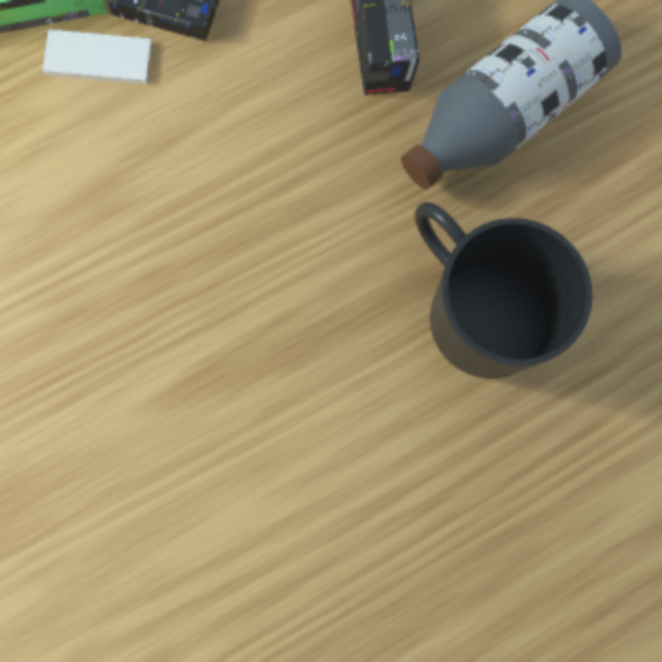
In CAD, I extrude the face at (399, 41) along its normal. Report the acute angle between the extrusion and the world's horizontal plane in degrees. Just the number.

90

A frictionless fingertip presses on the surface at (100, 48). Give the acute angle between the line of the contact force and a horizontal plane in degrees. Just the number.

90

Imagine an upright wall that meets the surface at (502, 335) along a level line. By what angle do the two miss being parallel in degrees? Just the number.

90

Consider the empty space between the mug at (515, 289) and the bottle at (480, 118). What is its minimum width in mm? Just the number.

21

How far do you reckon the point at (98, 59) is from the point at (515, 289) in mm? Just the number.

352

